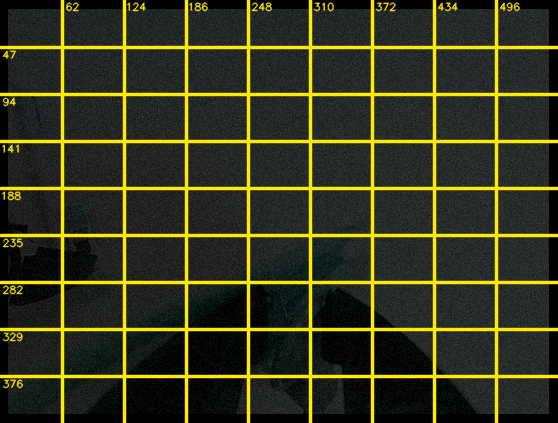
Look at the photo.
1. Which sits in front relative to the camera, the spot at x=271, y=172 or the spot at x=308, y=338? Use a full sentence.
Of the spot at x=271, y=172 and the spot at x=308, y=338, the lower depth value goes to the spot at x=308, y=338.
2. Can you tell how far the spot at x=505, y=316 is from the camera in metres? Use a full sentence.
The spot at x=505, y=316 sits 0.318 metres from the camera.
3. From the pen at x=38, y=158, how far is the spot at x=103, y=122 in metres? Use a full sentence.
The 3D distance between the pen at x=38, y=158 and the spot at x=103, y=122 comes to 0.049 metres.
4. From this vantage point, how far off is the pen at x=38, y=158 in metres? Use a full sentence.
The distance between the lens and the pen at x=38, y=158 is 0.342 metres.
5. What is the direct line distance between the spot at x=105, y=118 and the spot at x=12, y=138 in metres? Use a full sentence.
Measured in 3D, the distance from the spot at x=105, y=118 to the spot at x=12, y=138 is 0.064 metres.
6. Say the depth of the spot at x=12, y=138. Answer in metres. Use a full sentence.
In camera coordinates, the spot at x=12, y=138 has a depth of 0.349 metres.
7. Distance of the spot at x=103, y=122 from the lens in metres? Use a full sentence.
The camera sees the spot at x=103, y=122 at a depth of 0.351 metres.
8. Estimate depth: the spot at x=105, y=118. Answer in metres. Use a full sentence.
The spot at x=105, y=118 sits 0.352 metres from the camera.
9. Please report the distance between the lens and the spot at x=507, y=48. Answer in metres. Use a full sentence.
The distance between the lens and the spot at x=507, y=48 is 0.360 metres.
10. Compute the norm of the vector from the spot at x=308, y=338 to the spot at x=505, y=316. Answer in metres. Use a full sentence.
Measured point to point, the spot at x=308, y=338 and the spot at x=505, y=316 are 0.233 metres apart.
